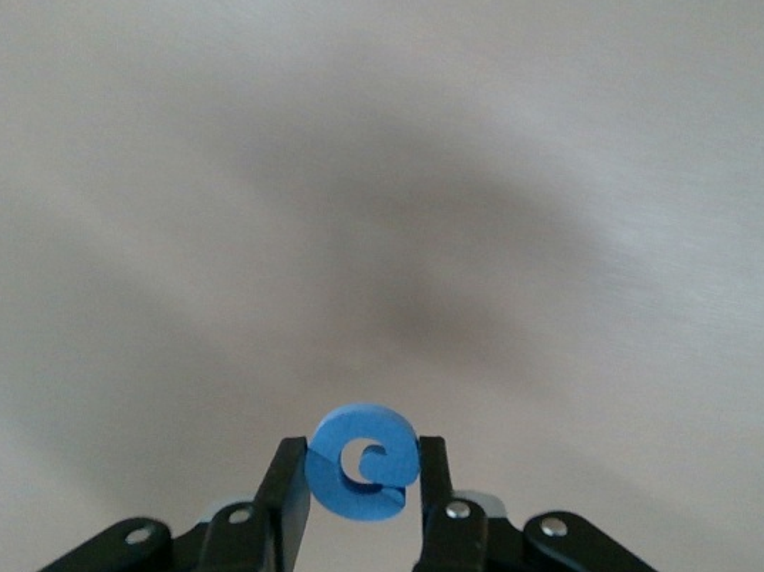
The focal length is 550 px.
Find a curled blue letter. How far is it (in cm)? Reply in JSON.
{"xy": [390, 461], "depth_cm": 14.9}
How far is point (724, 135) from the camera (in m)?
0.208
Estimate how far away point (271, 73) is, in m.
0.246
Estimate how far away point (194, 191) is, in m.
0.260
